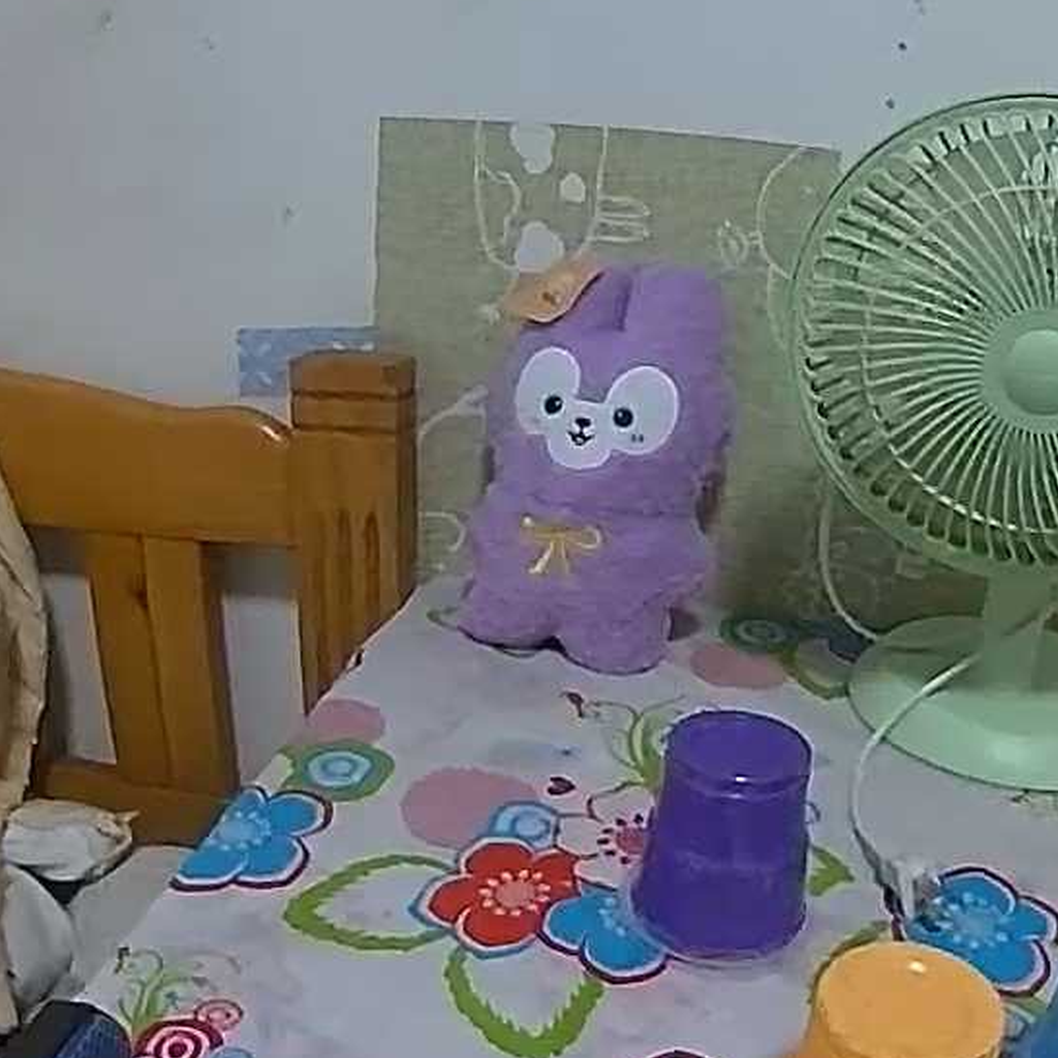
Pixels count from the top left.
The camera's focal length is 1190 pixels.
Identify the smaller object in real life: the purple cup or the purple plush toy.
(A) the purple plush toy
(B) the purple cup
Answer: B
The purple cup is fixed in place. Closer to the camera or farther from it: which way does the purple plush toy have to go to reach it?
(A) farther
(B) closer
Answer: B
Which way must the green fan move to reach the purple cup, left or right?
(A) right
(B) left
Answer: B
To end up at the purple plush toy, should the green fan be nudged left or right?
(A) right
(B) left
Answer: B
